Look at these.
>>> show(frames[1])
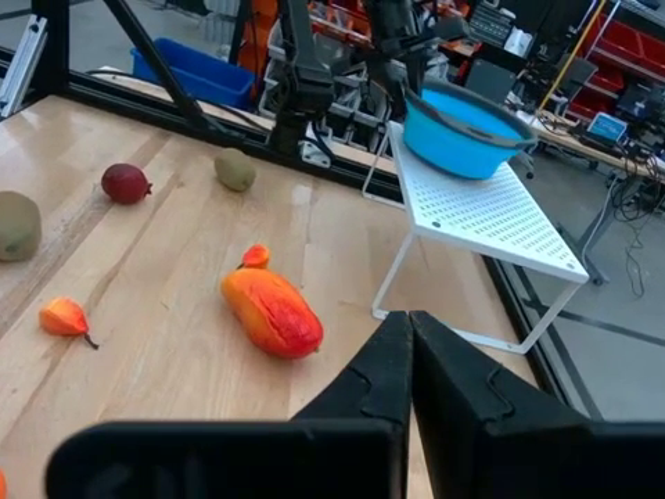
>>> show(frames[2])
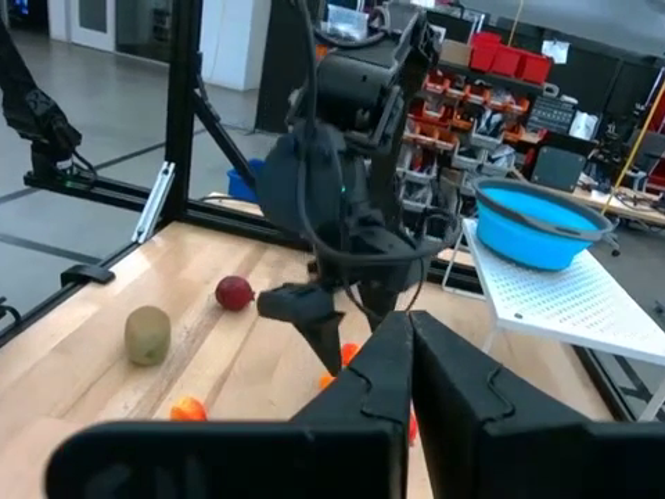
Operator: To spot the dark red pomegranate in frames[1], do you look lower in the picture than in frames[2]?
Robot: no
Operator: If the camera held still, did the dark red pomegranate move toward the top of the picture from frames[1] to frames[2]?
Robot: no
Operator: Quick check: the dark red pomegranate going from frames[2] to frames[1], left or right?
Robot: left
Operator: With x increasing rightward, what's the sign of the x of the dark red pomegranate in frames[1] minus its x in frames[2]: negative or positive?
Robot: negative
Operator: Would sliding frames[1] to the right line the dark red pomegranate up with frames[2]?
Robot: yes
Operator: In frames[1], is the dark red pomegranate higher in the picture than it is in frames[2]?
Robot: yes
